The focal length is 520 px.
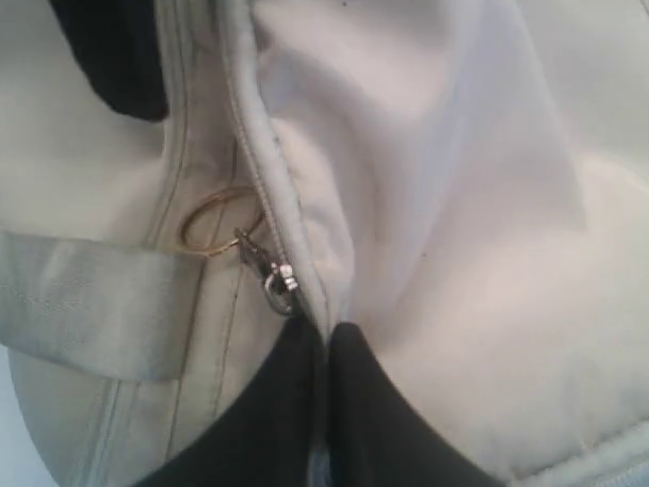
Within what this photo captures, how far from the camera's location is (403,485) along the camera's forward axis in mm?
63

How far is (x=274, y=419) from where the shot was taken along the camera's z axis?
0.260 ft

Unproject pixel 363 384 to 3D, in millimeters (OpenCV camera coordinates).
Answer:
(7, 24, 90)

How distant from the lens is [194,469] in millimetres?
65

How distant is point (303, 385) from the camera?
9.3 centimetres

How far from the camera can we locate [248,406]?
82 mm

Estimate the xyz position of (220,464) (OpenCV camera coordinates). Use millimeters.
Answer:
(-13, 27, 67)

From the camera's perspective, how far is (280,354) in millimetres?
100

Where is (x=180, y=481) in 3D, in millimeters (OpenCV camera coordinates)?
(-17, 27, 62)

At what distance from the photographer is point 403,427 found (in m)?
0.078

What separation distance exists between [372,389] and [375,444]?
16 mm

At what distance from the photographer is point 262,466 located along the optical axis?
6.7 cm

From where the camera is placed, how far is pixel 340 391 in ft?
0.297
